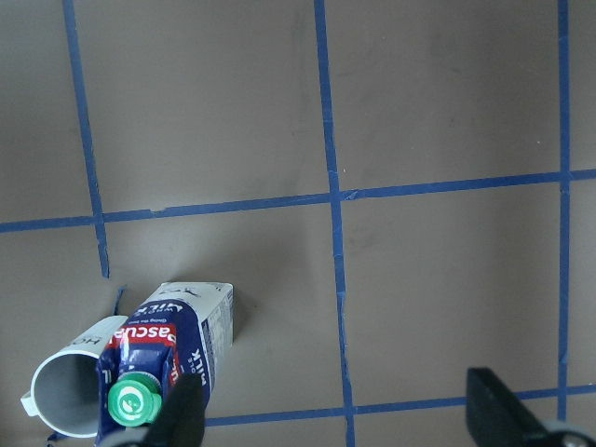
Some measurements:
The forward distance from the fingertips along the tool axis to the milk at (172, 349) is 0.126 meters.
